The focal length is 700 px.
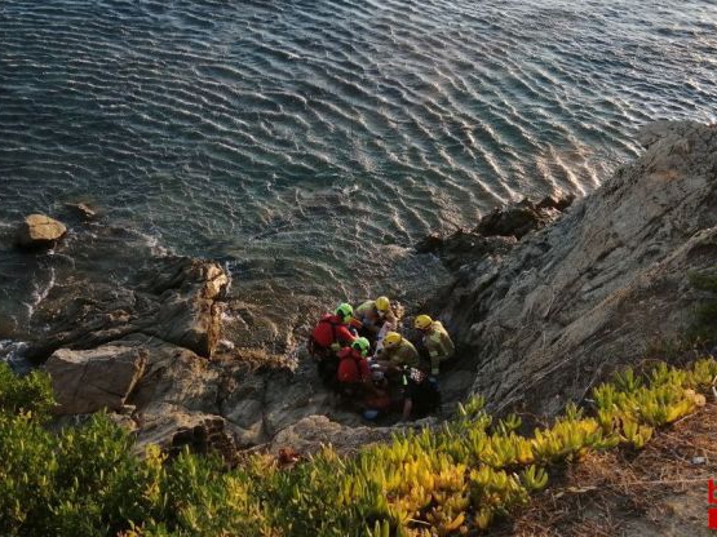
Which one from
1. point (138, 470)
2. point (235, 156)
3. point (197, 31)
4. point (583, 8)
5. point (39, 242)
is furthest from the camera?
point (583, 8)

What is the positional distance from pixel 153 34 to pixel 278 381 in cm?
2035

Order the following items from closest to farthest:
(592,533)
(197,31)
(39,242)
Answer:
(592,533) → (39,242) → (197,31)

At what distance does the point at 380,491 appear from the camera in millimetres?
5989

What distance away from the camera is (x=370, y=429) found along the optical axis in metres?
11.5

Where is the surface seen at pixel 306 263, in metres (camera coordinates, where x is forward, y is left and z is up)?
(19.67, 1.44, 0.13)

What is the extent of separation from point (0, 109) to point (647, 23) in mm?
29632

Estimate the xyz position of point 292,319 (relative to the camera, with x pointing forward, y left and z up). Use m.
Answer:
(17.97, 1.68, -1.30)

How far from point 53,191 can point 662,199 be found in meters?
17.1

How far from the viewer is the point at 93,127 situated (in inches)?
954

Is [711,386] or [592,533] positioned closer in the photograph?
[592,533]

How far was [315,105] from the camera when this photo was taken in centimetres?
2635

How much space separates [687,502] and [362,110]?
71.6 ft

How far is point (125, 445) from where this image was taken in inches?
329

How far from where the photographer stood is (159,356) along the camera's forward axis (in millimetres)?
16107

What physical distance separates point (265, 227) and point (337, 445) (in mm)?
10817

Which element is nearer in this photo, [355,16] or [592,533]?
[592,533]

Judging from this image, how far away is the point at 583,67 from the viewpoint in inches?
1182

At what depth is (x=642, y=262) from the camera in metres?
12.6

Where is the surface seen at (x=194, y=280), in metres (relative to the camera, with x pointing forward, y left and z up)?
(18.25, 4.22, -0.32)

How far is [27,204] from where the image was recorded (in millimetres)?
20950

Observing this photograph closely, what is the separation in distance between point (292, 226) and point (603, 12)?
2431 centimetres

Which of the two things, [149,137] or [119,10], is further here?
[119,10]
